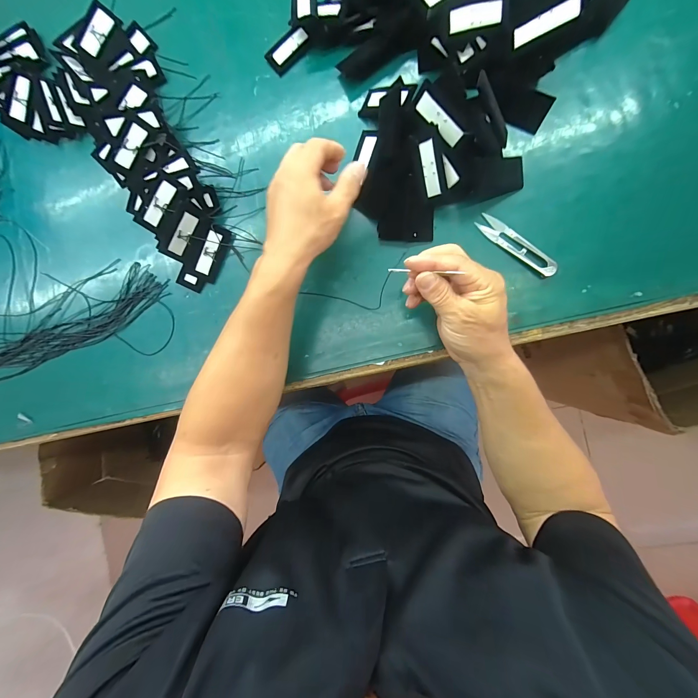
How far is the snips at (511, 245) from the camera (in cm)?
35.3
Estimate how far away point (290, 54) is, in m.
0.401
